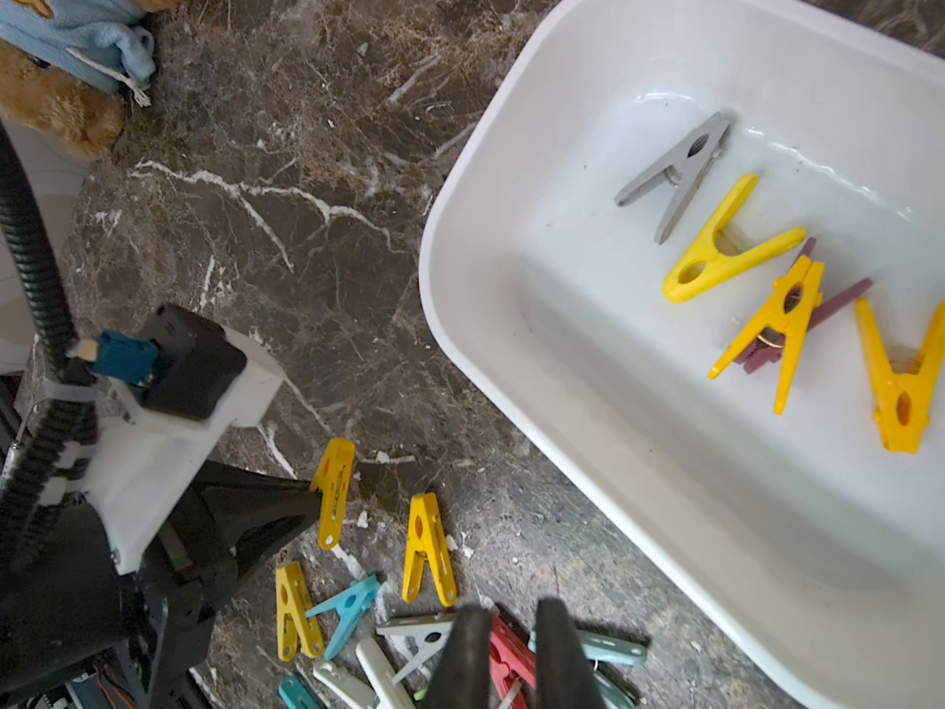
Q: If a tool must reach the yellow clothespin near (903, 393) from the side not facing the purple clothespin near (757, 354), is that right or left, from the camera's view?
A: right
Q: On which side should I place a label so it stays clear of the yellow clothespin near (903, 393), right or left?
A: left
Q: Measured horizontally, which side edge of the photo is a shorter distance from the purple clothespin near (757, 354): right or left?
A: right
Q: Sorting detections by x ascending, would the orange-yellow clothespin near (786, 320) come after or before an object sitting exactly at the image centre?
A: after
